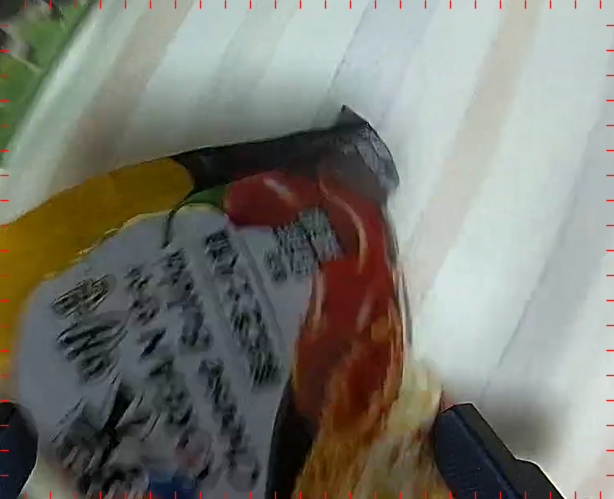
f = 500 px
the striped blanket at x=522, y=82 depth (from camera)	0.136 m.
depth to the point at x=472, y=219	0.136 m.
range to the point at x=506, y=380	0.134 m.
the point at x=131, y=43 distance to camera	0.150 m.
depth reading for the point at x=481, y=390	0.134 m.
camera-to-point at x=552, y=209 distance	0.134 m.
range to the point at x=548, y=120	0.135 m.
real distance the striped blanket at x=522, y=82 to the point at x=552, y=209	0.039 m.
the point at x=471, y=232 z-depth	0.136 m.
